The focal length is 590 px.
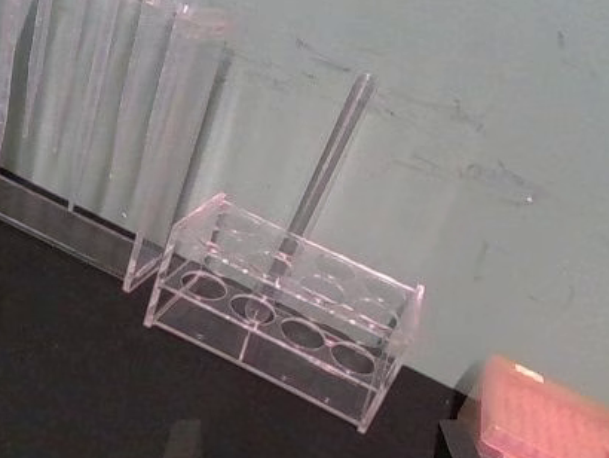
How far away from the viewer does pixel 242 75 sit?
0.400m

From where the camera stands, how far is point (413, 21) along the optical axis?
0.360 m

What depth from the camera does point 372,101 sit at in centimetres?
38.2

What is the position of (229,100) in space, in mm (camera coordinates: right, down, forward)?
(-52, -89, 409)

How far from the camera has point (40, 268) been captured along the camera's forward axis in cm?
37.8

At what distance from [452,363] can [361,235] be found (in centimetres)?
11.7

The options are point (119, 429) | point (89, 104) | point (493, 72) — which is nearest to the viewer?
point (119, 429)

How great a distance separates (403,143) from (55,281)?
9.53 inches

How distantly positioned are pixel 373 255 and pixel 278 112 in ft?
0.391

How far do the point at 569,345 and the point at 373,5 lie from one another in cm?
25.9

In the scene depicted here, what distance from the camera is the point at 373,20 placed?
36.6 centimetres

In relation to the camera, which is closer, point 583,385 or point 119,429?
point 119,429

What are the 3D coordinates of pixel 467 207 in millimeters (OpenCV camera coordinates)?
(107, -14, 387)

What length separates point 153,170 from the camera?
17.42 inches

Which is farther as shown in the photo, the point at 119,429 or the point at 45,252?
the point at 45,252

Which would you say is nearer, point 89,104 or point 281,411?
point 281,411

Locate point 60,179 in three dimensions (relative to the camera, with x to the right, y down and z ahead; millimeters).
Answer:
(-197, -40, 468)

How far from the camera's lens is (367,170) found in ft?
1.304

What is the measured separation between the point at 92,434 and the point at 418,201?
0.802 feet

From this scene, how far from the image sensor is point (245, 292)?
431 mm

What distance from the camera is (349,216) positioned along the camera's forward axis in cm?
41.2

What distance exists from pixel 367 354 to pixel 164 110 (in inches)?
8.89

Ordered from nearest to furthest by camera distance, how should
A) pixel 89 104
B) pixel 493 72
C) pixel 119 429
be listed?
pixel 119 429, pixel 493 72, pixel 89 104
